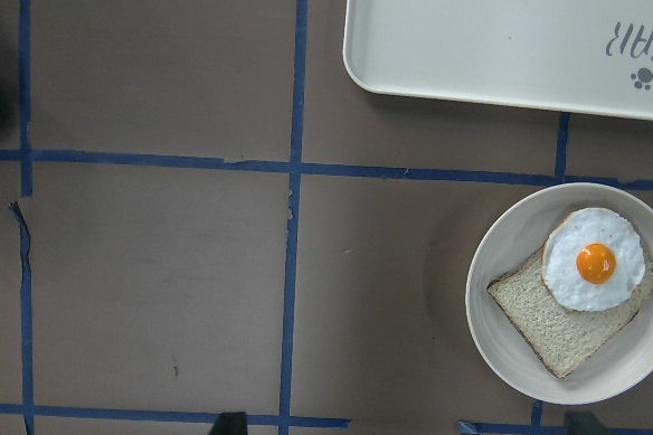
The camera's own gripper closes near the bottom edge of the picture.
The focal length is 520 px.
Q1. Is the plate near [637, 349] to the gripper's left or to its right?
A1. right

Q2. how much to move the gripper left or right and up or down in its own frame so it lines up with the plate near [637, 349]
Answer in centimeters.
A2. 24.4 cm right, 7.8 cm down

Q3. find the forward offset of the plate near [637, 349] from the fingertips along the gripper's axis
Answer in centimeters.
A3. 31.1 cm

